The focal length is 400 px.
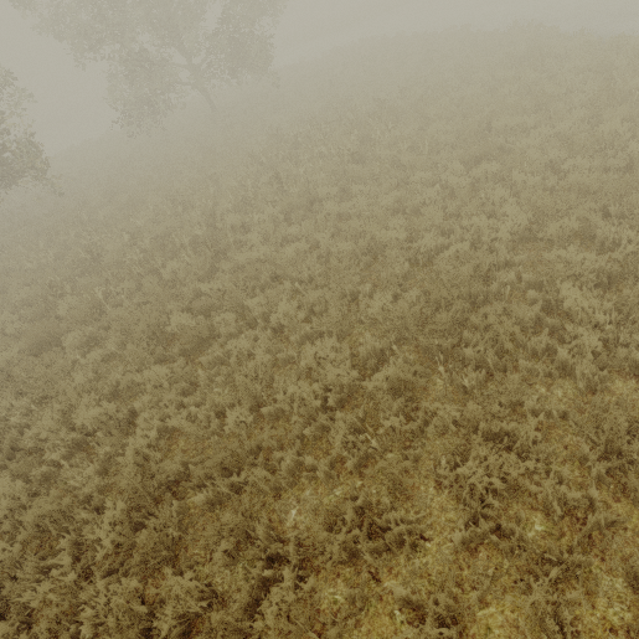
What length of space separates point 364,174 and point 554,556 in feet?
29.6

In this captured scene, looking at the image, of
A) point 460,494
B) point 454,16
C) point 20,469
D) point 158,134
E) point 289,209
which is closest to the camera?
point 460,494

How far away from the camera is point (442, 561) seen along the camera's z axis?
12.3 feet

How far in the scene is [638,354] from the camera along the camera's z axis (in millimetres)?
4244

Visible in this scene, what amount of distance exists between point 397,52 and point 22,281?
20.6m

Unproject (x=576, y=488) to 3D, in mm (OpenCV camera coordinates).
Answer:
(2528, 1649, 3790)

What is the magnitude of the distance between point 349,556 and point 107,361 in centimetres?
621

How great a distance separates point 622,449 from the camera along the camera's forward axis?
12.0ft

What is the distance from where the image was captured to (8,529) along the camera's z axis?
555 centimetres

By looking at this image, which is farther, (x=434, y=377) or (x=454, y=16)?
(x=454, y=16)

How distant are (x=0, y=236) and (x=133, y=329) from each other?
40.2 ft

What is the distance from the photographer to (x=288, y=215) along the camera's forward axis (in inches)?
397

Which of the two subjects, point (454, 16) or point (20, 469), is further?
point (454, 16)

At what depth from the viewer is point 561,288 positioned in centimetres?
500

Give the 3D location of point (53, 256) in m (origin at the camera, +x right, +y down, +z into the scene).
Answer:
(-8.09, -1.97, 12.70)

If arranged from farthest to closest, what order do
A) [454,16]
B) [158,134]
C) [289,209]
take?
[454,16] → [158,134] → [289,209]

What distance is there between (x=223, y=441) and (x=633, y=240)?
673 cm

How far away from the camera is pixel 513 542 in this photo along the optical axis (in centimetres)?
346

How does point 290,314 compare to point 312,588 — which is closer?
point 312,588

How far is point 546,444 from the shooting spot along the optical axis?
3.85 metres

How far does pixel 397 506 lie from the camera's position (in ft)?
13.9

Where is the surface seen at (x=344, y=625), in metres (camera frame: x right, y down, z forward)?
(0.24, 2.72, 3.62)
